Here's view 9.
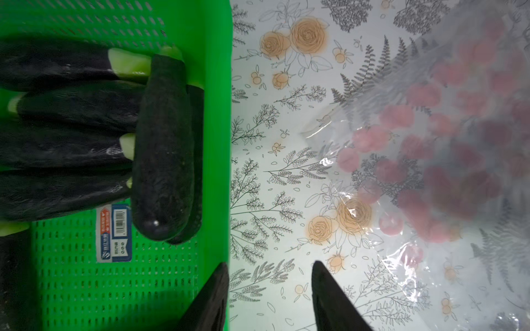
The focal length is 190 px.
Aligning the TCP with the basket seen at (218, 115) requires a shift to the left.
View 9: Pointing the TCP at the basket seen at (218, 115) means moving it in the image up.
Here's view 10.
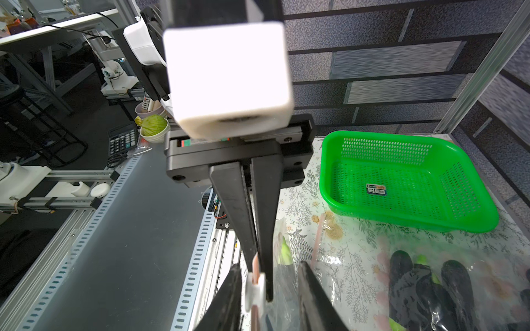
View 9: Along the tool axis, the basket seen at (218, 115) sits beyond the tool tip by 5 cm.
